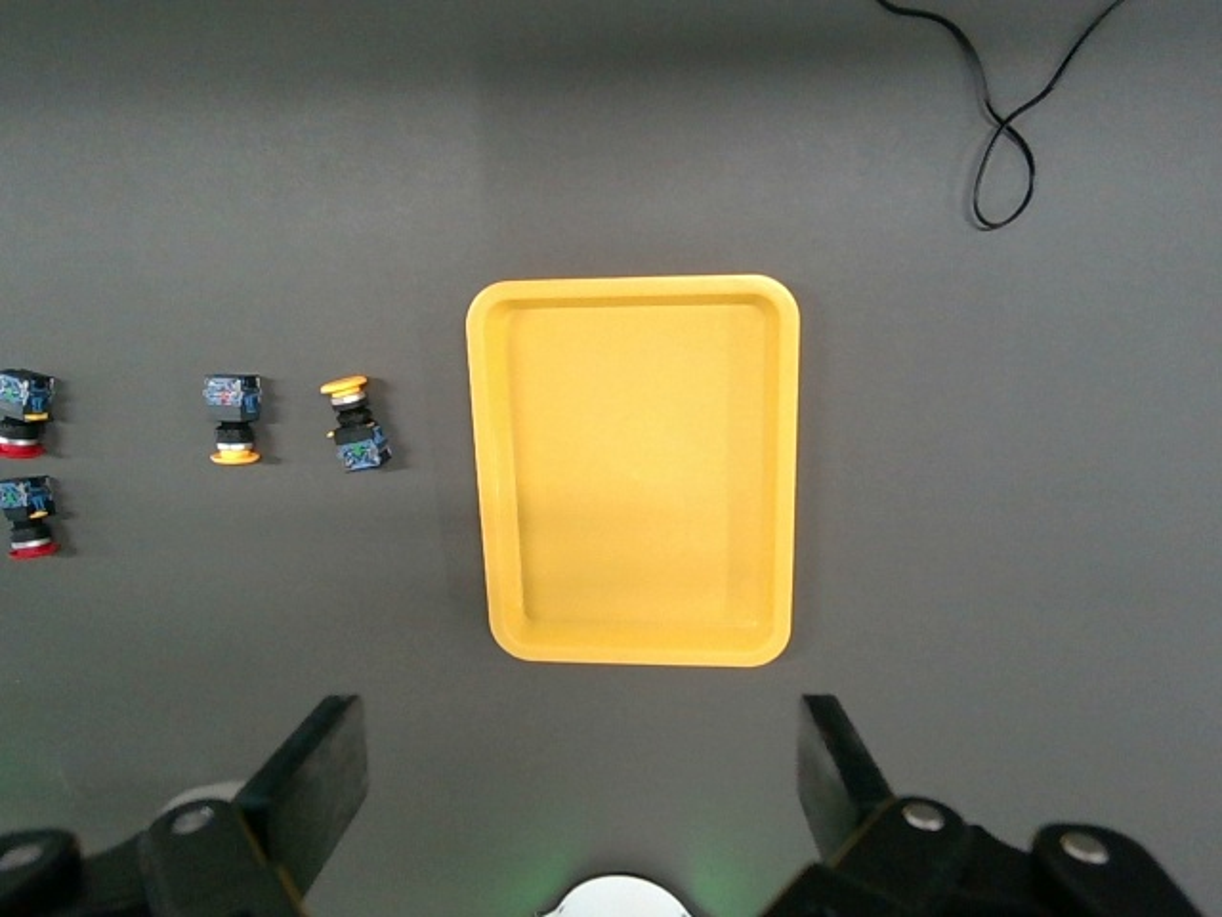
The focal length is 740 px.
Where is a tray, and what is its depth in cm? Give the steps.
Position in the image: (634, 400)
Endpoints: (633, 279), (633, 661)
Size in the image = 661 - 279 = 382 px
Real size ≈ 33.1 cm
Depth = focal length * real size / size in the image = 740 * 33.1 / 382 = 64.1 cm
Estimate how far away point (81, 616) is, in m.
0.744
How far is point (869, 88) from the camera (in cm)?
55.0
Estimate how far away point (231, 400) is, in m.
0.643
